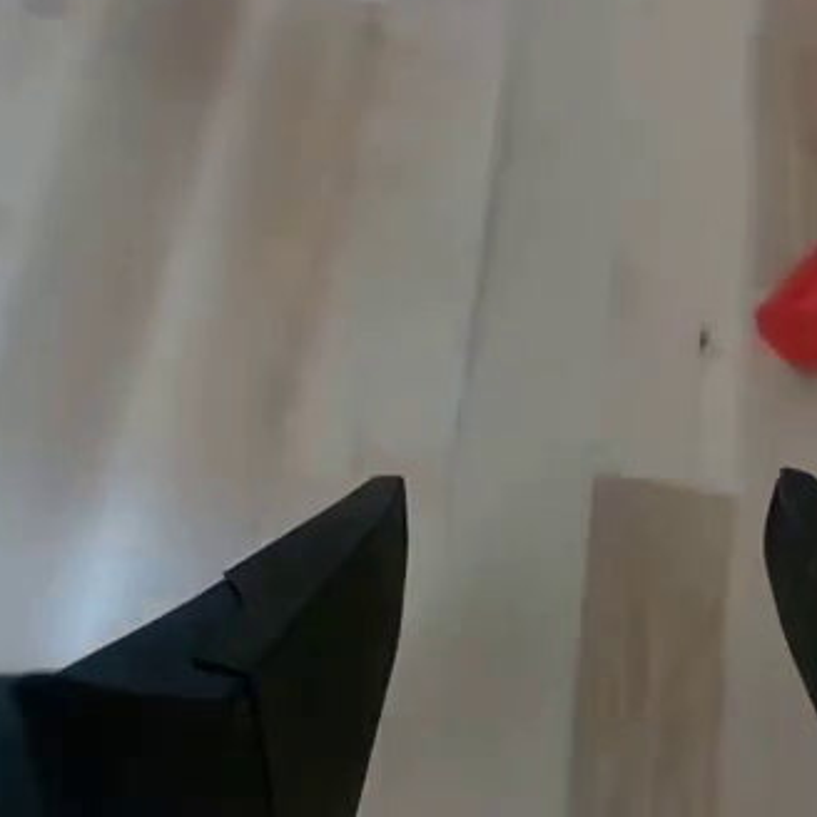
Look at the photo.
Q: the red block located at (813, 317) less than 10 centimetres from the end effector fingertips
(Y/N)
A: N
